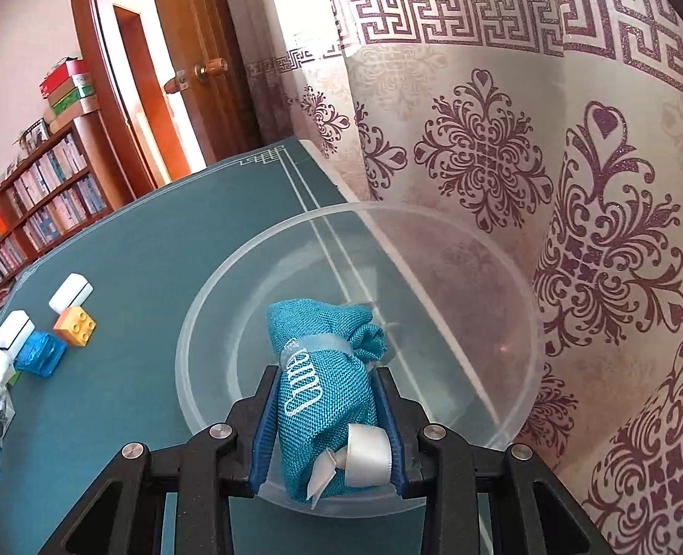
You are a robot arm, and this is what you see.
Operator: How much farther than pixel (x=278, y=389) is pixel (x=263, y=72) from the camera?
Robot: about 0.686 m
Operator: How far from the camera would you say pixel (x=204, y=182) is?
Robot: about 0.464 m
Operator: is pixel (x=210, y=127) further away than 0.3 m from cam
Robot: yep
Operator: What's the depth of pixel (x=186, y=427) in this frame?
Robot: about 0.160 m
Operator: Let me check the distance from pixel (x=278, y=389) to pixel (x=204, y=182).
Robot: about 0.466 m
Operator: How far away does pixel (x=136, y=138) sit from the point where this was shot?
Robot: about 1.172 m
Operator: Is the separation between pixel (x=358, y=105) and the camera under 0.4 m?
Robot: yep
